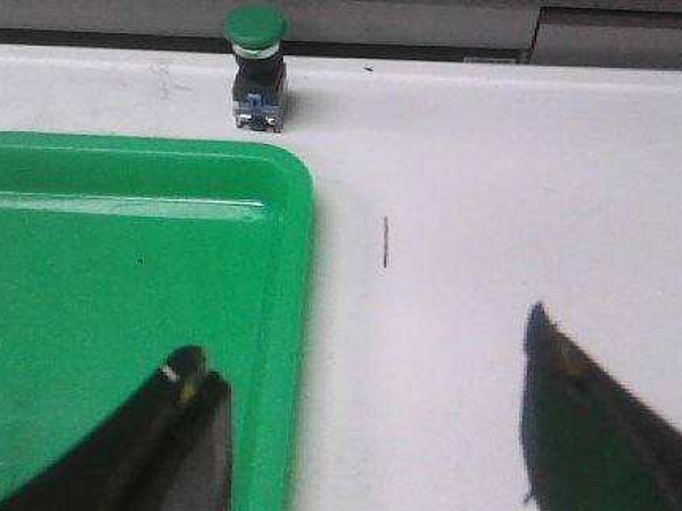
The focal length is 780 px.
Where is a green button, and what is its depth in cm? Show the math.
Location: (253, 27)
Opposite edges: (223, 27), (285, 27)
Apparent size = 285 - 223 = 62 px
Physical size ≈ 3.7 cm
Distance = focal length · physical size / apparent size = 780 · 3.7 / 62 = 46.5 cm
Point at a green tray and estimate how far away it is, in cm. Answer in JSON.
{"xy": [35, 266], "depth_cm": 43.2}
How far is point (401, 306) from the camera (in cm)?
42.4
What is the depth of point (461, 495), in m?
0.356
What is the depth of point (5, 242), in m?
0.443
